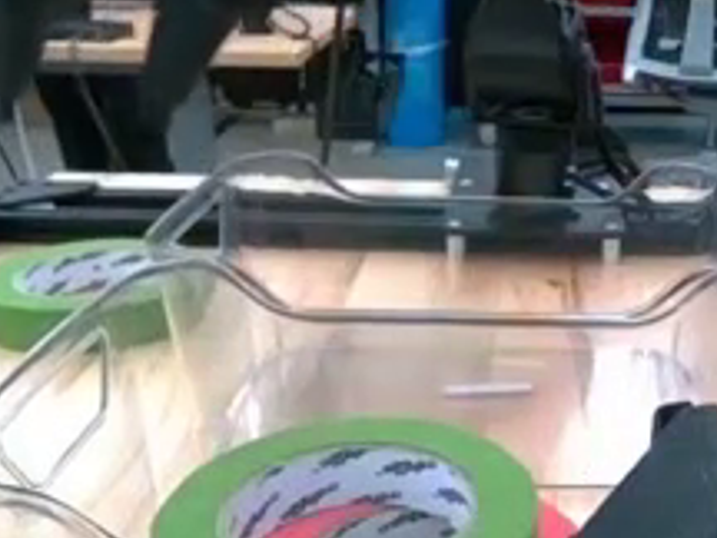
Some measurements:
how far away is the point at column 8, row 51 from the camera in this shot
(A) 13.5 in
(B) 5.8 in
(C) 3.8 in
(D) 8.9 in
A
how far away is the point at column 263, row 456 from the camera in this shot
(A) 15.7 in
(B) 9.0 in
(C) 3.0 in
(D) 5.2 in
A
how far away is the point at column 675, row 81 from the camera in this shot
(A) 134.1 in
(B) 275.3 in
A
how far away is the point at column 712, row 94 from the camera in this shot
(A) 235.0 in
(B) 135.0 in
B
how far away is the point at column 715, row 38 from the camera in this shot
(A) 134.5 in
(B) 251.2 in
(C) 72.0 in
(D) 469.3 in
A
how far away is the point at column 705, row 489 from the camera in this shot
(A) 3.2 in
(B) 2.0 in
A
